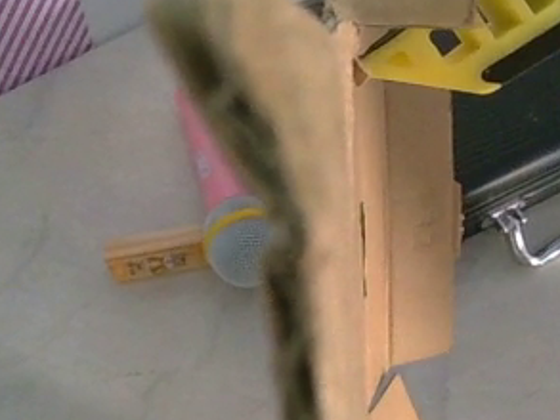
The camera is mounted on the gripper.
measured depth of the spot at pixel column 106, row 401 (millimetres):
432
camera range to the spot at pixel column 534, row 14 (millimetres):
171
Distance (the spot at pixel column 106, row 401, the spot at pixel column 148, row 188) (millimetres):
157
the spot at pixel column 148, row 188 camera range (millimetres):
528
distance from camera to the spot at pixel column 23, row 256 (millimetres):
495
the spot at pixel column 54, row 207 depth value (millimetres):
519
